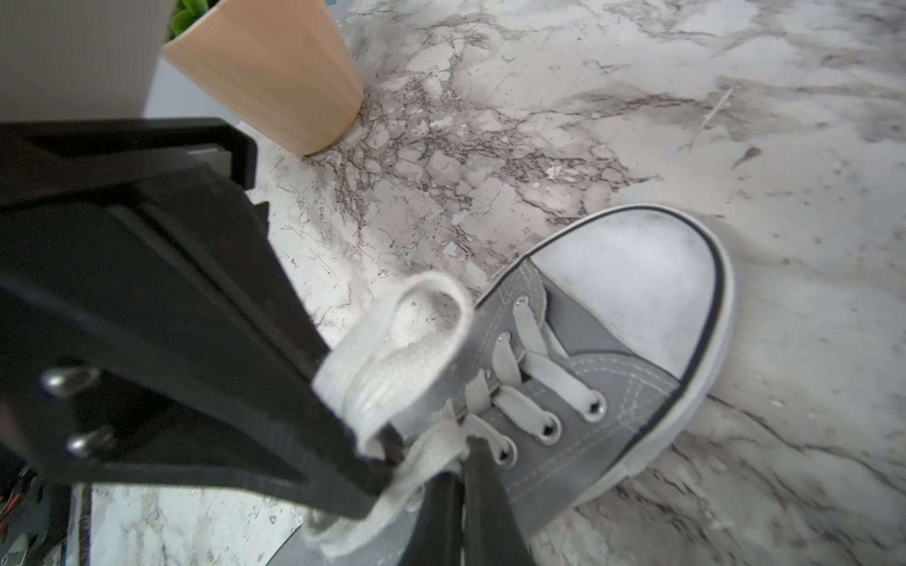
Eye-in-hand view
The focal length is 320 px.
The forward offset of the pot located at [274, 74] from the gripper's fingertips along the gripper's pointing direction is 23 centimeters.
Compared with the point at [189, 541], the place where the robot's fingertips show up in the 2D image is higher.
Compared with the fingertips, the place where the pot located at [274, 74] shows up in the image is higher.
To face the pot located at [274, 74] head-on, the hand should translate 15 centimeters left and 11 centimeters up.
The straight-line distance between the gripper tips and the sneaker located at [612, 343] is 6 centimeters.
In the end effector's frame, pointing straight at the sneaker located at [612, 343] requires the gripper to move up.
